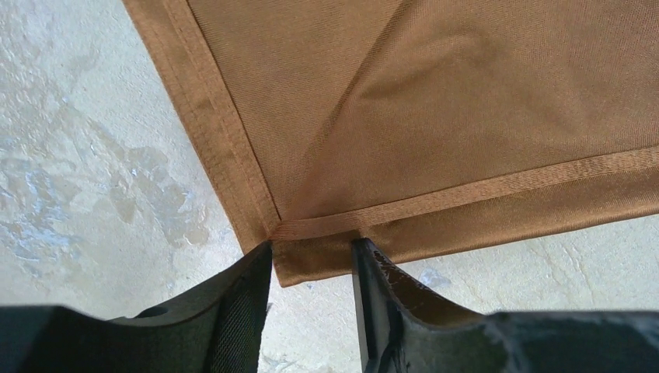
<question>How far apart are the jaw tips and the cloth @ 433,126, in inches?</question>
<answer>2.8in.</answer>
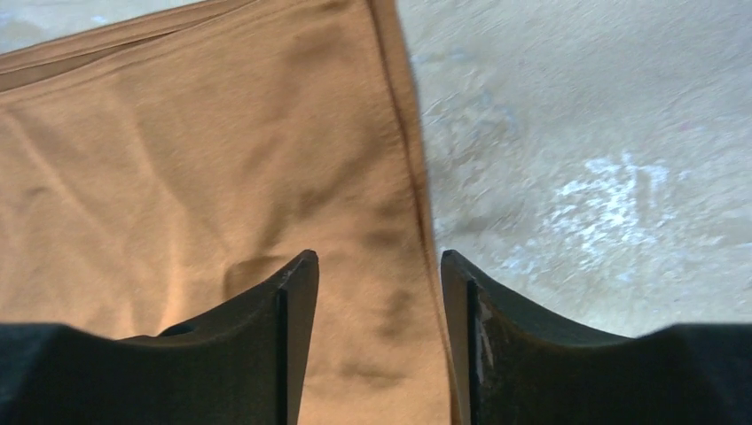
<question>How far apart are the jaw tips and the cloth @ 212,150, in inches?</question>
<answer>3.6in.</answer>
